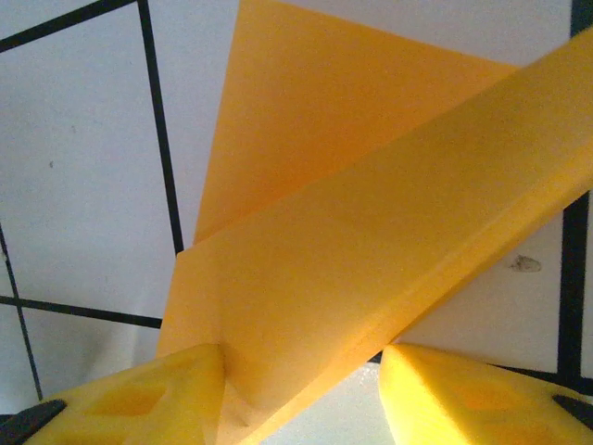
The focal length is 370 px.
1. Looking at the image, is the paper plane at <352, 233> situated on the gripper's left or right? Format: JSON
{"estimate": "right"}
